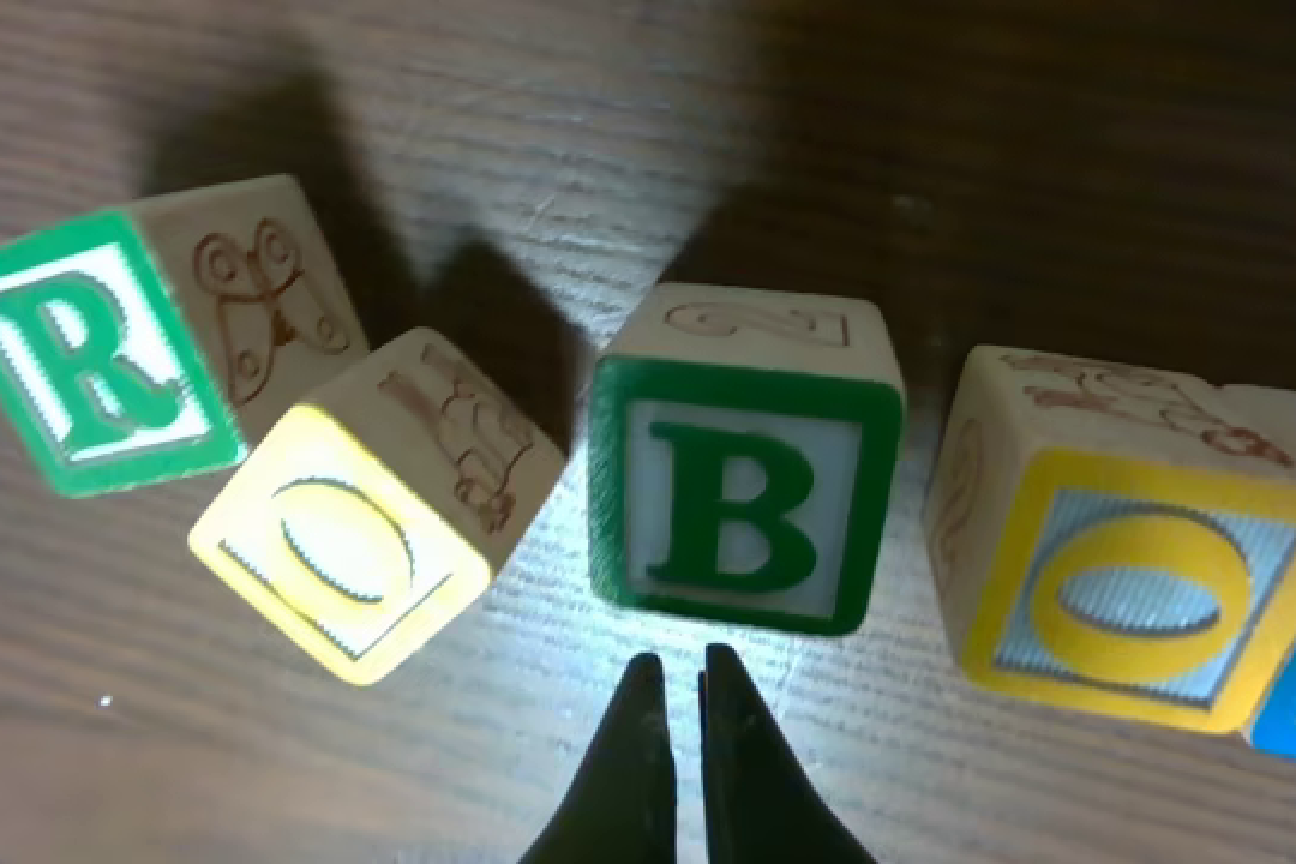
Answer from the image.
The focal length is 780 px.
(1) Suppose the image is a map with north at the top. Is the green-edged wooden cube @ (747, 404) north of the yellow block @ (1114, 661)?
Solution: Yes
(2) The green-edged wooden cube @ (747, 404) is not as close as the yellow block @ (1114, 661) to which side edge of the photo, right or left?
Solution: Right
(3) If the box drawn around the green-edged wooden cube @ (747, 404) is expanded until it covers the green block @ (54, 301) too, which vertical edge of the box stays where it was, the left or right one?
Solution: Right
(4) If this photo were flipped top to bottom, would the green block @ (54, 301) appear to the left or right of the yellow block @ (1114, 661)?
Solution: Left
